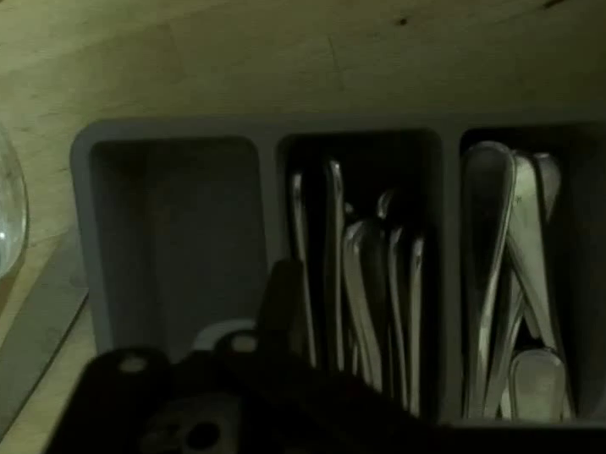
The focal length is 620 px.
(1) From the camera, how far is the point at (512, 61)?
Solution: It's 24.6 centimetres away.
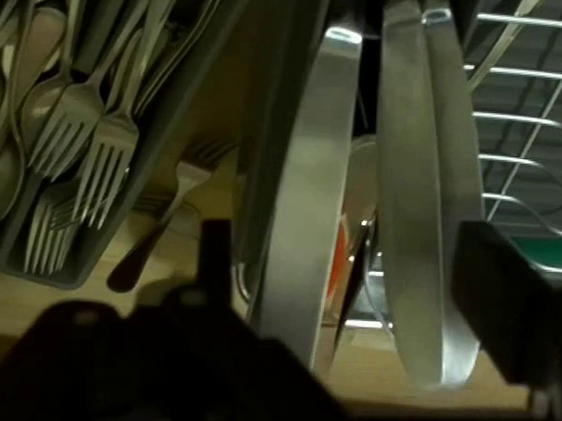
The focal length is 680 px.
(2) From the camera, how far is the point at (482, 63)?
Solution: It's 37.3 centimetres away.
